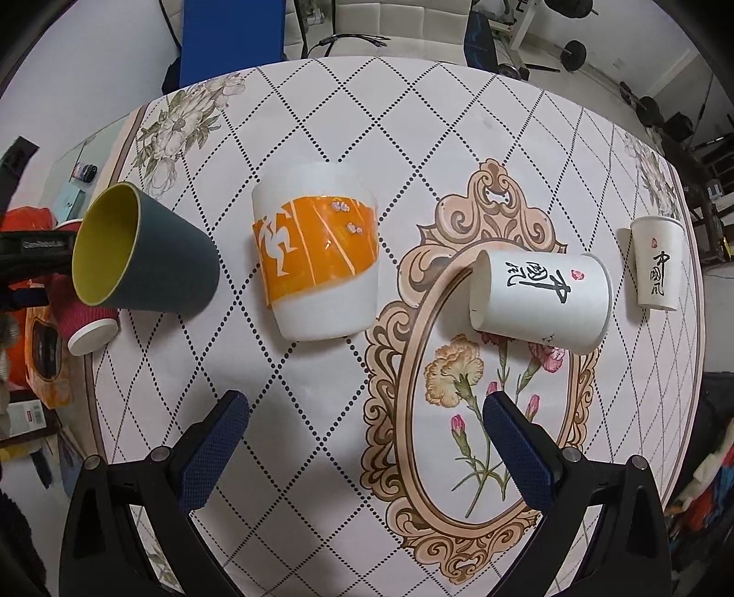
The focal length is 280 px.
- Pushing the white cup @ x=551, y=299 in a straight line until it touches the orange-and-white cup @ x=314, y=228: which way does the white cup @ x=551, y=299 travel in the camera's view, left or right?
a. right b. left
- b
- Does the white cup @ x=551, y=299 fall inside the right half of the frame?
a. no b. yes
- b
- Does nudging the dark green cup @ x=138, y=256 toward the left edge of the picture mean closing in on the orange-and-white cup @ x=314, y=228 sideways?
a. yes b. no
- b
